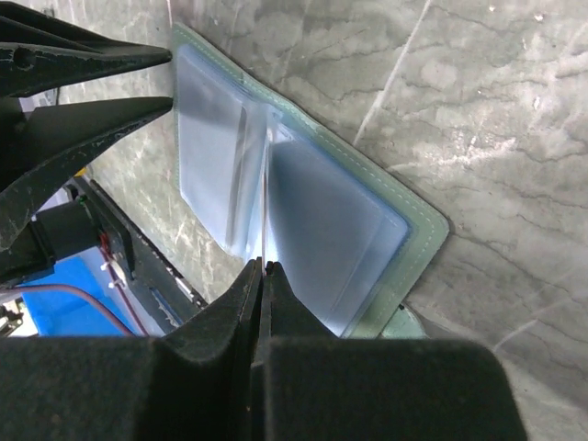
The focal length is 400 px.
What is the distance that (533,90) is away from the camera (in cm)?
9.3

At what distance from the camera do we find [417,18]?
0.107 m

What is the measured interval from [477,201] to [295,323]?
64 millimetres

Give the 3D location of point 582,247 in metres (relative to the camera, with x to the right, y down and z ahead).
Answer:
(0.069, 0.006, 0.096)

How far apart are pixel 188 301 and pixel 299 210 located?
0.215 metres

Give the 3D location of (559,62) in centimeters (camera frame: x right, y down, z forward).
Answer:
(5.7, -3.4, 8.7)

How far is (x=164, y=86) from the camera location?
233 mm

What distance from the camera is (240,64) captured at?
0.171 meters

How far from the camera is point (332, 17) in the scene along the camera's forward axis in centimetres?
12.7

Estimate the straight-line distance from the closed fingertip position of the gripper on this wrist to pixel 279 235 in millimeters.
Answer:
38

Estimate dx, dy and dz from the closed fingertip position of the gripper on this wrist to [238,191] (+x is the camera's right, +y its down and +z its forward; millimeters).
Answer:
(-16, -32, 46)

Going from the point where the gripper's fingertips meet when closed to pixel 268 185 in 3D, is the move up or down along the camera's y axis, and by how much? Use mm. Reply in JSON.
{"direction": "up", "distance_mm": 34}

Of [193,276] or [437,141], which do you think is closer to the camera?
[437,141]

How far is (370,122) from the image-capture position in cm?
13.0

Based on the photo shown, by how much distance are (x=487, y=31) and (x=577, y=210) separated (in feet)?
0.154

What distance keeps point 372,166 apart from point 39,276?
1.442ft

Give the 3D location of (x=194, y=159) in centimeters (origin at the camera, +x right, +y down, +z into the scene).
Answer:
(-5.5, -3.3, 21.6)

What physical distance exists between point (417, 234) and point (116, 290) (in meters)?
0.532

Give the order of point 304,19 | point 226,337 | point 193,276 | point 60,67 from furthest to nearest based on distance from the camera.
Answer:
1. point 193,276
2. point 60,67
3. point 304,19
4. point 226,337

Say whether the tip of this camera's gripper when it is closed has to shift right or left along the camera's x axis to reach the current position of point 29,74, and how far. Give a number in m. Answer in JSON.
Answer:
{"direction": "left", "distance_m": 0.093}

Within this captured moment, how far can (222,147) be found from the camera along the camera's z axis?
0.192m

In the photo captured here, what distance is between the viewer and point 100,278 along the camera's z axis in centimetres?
61.4

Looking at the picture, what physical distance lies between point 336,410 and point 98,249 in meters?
0.607

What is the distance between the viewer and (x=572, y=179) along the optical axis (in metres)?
0.093

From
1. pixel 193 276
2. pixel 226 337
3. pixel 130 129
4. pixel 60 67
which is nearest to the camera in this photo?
pixel 226 337

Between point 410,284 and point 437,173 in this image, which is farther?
point 410,284

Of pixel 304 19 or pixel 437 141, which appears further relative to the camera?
pixel 304 19
